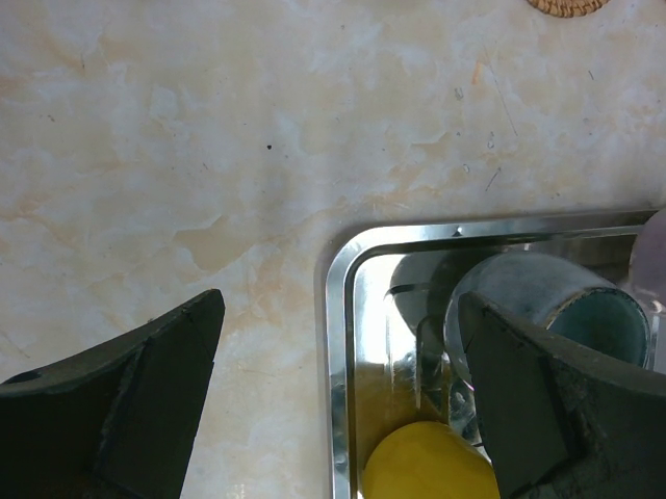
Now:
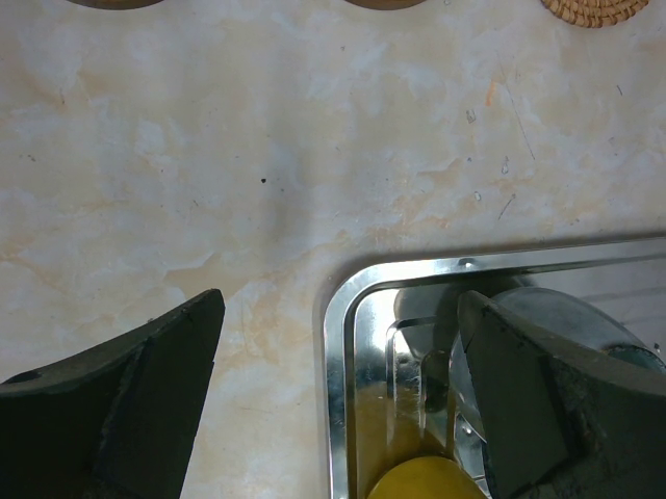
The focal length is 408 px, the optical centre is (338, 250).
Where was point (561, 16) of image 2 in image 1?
[537, 5]
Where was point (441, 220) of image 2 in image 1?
[434, 190]
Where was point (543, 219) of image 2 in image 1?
[527, 192]
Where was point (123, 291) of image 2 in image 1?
[133, 250]
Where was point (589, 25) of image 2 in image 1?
[562, 15]
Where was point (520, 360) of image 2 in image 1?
on the gripper
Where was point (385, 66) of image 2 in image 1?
[381, 44]
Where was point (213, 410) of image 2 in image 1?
[218, 372]
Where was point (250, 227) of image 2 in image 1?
[256, 191]
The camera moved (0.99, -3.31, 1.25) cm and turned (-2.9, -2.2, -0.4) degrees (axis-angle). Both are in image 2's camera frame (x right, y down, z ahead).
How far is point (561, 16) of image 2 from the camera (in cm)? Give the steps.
Same point in image 1: (537, 5)
Lens distortion: small
Without the rotation = (537, 5) rotated by (2.9, 2.2, 0.4) degrees = (566, -28)
Disparity in y = -28 - 16 = -44 px
Pixels from centre = -28 - 250 = -278 px
Depth = (focal length * move down - pixels from centre * move ahead) / disparity = (408 * (-3.31) - (-278) * 1.25) / (-44) = (-1350.48 - (-347.5)) / (-44) = -1002.98 / (-44) = 22.8 cm
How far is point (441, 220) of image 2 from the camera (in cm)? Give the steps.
Same point in image 1: (434, 190)
Lens distortion: small
Without the rotation = (434, 190) rotated by (2.9, 2.2, 0.4) degrees = (452, 169)
Disparity in y = 169 - 220 = -51 px
Pixels from centre = 169 - 250 = -81 px
Depth = (focal length * move down - pixels from centre * move ahead) / disparity = (408 * (-3.31) - (-81) * 1.25) / (-51) = (-1350.48 - (-101.25)) / (-51) = -1249.23 / (-51) = 24.5 cm
